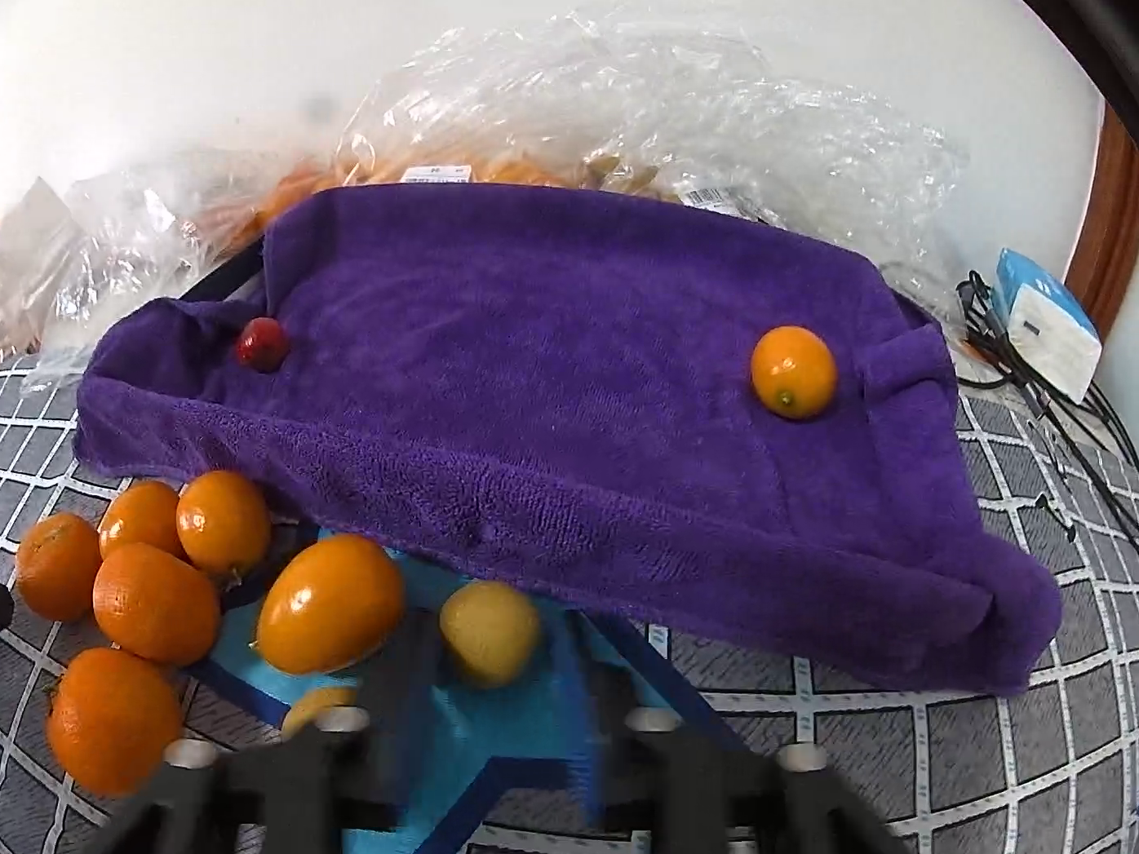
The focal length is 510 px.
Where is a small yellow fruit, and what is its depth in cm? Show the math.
Position in the image: (489, 620)
Edges: (467, 585), (518, 675)
Apparent size = √((518 - 467)² + (675 - 585)²) = 103 px
Real size ≈ 2.4 cm
Depth = focal length · real size / apparent size = 510 · 2.4 / 103 = 11.9 cm
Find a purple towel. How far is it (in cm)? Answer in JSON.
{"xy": [511, 384], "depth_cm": 18.0}
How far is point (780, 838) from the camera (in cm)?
5.0
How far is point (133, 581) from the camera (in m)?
0.105
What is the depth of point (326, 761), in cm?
6.5
